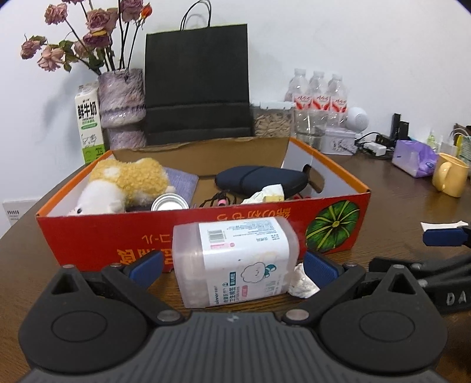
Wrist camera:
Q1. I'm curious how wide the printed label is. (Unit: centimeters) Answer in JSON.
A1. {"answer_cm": 5.4}

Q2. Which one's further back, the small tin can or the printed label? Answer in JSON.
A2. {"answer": "small tin can"}

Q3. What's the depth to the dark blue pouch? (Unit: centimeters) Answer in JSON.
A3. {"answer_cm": 28.9}

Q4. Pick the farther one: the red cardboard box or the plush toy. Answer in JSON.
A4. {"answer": "plush toy"}

